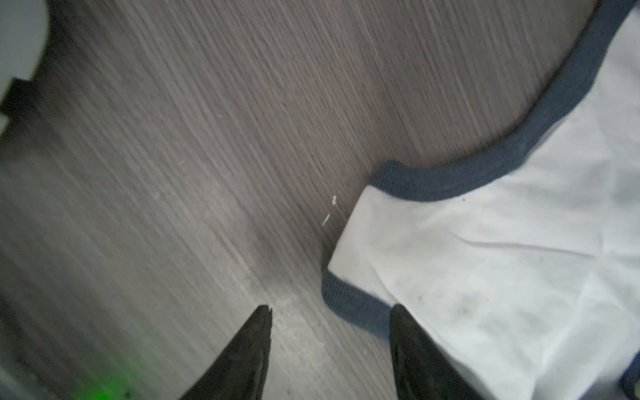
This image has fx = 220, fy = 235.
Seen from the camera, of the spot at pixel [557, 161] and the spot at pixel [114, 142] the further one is the spot at pixel [557, 161].
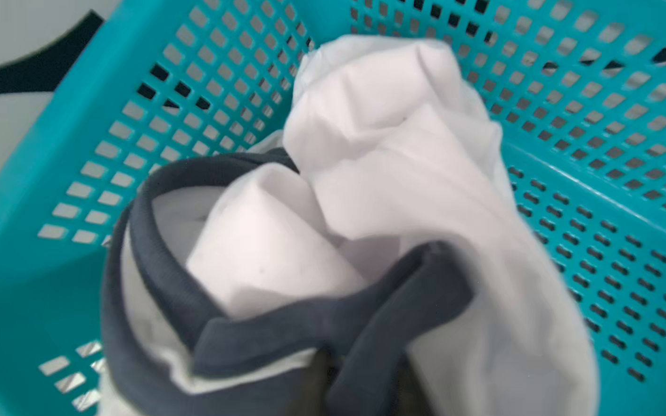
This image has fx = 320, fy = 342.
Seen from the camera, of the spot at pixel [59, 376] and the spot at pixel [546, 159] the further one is the spot at pixel [546, 159].
